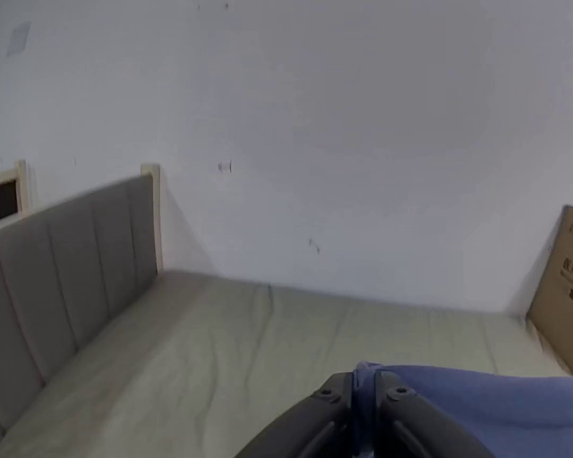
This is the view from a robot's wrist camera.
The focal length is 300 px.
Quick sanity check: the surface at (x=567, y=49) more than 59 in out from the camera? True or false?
false
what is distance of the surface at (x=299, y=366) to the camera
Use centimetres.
~69.1 cm
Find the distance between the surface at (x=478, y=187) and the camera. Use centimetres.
~86.4 cm
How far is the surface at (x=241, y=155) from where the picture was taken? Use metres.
~0.983 m
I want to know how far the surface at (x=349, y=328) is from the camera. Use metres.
~0.854 m
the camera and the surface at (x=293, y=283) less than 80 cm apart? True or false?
false
